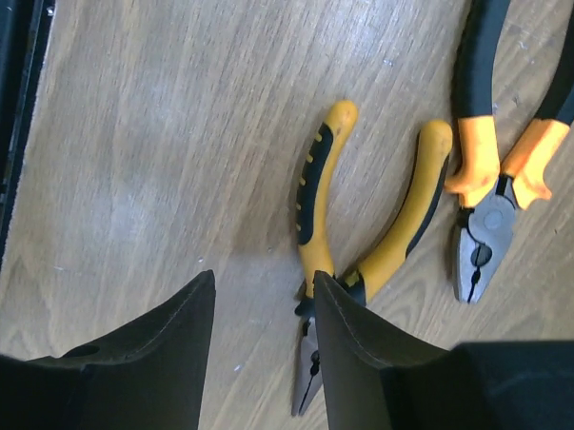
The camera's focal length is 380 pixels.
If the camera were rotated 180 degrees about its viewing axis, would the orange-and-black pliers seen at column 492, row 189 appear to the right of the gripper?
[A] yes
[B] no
B
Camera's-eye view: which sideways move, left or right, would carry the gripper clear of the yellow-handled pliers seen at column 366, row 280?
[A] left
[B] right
A
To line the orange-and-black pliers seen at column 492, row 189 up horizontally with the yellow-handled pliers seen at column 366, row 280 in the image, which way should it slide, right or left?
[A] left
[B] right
A
